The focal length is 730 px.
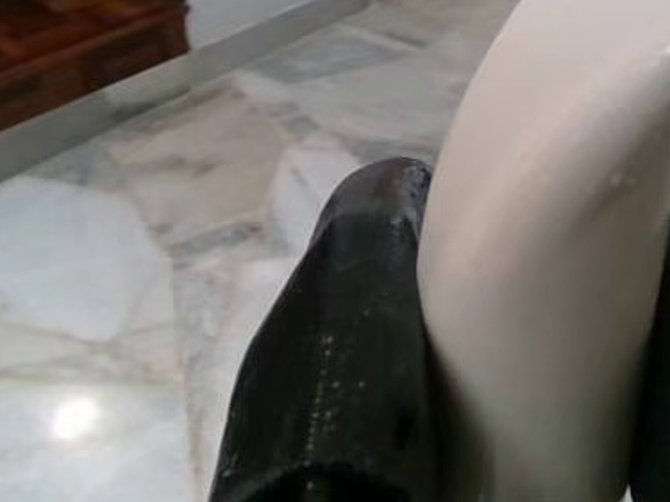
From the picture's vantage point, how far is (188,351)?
1003 mm

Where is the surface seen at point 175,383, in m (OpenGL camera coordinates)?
(-0.200, -0.166, -0.966)

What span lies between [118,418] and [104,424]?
0.02 m

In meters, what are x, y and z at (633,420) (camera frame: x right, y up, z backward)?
(0.027, -0.015, -0.064)

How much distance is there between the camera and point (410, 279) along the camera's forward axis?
0.06 meters

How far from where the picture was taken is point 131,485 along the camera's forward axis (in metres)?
0.88

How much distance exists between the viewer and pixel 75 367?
0.99 m

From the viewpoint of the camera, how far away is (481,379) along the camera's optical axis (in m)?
0.06

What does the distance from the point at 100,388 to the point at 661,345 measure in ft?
3.19

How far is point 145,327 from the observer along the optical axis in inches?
40.66

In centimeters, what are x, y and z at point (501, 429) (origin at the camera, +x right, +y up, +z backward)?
(1.5, -1.6, -6.4)

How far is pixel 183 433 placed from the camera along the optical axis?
91.5 centimetres

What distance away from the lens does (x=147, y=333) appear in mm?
1028

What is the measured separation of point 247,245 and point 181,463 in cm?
37.0

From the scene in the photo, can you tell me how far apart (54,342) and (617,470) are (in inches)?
40.74

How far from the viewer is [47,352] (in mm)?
1006

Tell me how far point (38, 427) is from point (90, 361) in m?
0.10

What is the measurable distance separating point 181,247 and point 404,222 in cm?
111.0
